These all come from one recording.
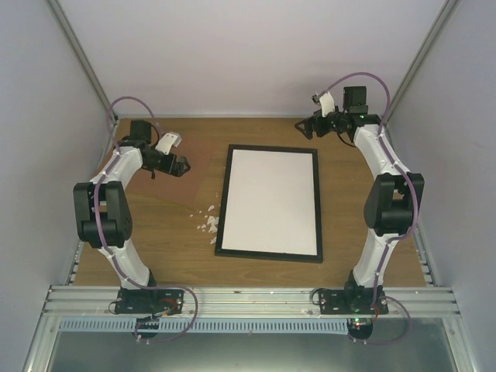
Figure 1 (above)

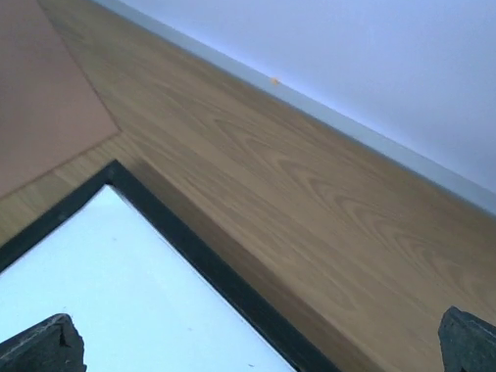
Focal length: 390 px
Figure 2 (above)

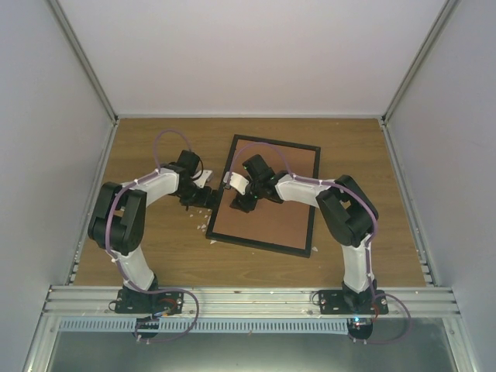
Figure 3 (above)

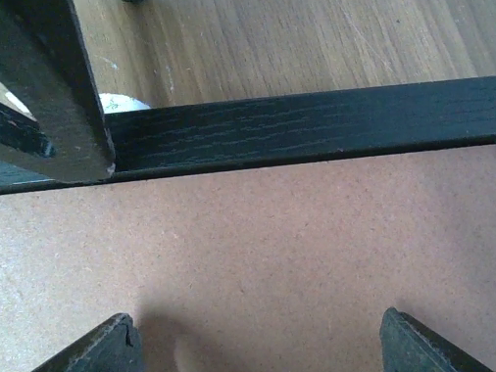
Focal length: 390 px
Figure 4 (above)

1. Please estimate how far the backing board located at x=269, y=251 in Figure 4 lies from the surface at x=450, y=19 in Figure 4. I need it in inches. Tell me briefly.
Just about 4.4 in.
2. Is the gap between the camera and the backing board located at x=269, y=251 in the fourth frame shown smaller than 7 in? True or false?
true
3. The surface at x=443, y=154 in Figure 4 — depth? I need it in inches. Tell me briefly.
4.2 in.
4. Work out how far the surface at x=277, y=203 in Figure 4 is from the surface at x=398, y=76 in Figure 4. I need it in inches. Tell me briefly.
~2.8 in
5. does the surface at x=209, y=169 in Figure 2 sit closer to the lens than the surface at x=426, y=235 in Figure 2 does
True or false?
false
